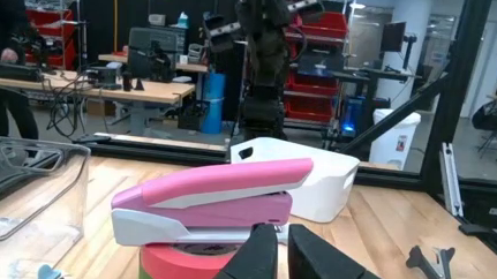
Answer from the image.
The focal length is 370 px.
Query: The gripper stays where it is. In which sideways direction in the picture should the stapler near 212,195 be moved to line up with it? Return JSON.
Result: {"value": "right"}
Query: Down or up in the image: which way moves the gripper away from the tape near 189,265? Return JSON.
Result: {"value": "up"}
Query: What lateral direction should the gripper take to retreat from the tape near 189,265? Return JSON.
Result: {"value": "right"}
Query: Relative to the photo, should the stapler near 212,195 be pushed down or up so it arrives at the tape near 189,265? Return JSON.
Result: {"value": "down"}
